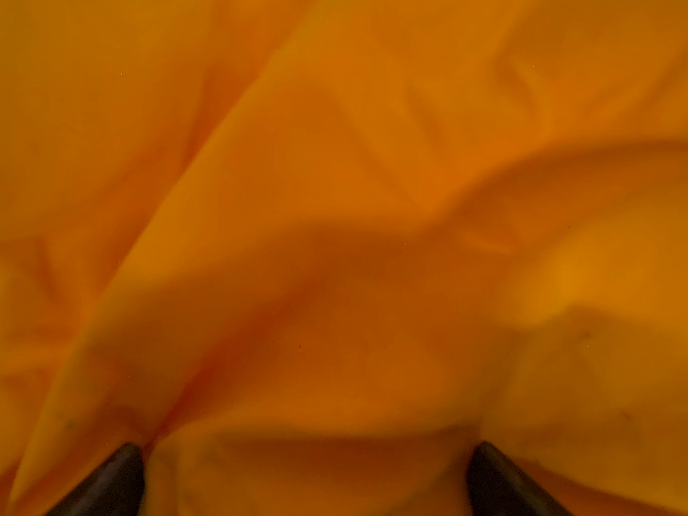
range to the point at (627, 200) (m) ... 0.090
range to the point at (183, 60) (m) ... 0.086
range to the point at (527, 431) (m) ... 0.089
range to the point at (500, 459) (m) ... 0.089
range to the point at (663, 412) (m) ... 0.089
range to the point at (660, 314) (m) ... 0.086
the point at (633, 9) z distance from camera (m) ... 0.092
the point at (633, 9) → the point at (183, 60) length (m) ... 0.112
